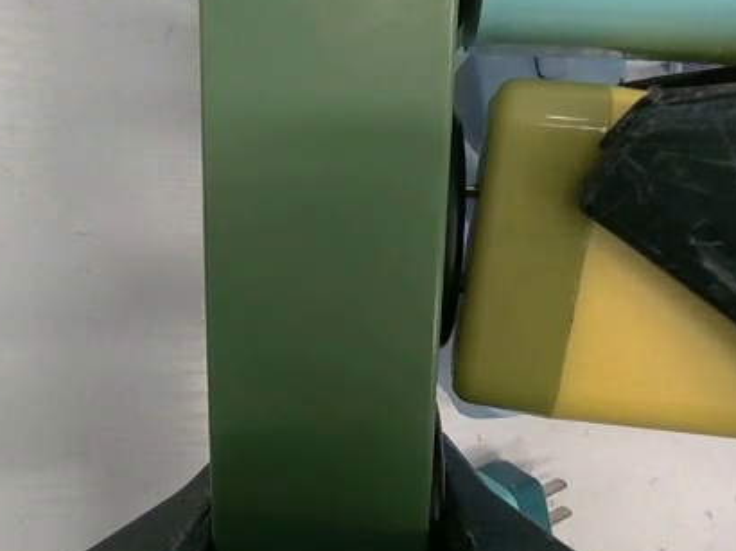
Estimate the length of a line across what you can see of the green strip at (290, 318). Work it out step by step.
Physical size ≈ 2.7 cm
Endpoints: (209, 318), (437, 318)
Size in pixels = 437 − 209 = 228 px
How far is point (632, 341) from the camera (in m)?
0.082
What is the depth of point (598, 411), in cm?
8.6
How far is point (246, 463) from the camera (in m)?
0.087
